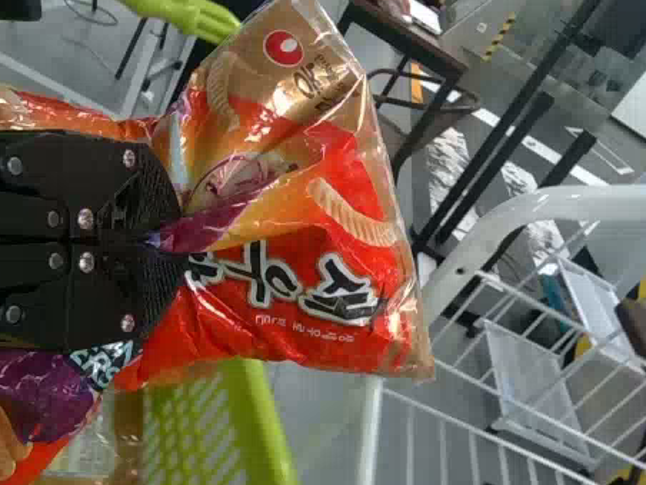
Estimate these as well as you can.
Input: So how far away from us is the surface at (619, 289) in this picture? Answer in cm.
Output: 216.5
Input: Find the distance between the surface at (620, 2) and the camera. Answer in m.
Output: 1.680
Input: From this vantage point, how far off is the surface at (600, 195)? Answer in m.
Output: 0.291
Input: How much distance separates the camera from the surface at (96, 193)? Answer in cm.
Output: 14.0
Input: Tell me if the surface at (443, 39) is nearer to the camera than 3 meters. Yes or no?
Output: Yes
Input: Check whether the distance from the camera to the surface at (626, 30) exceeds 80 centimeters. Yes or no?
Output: Yes
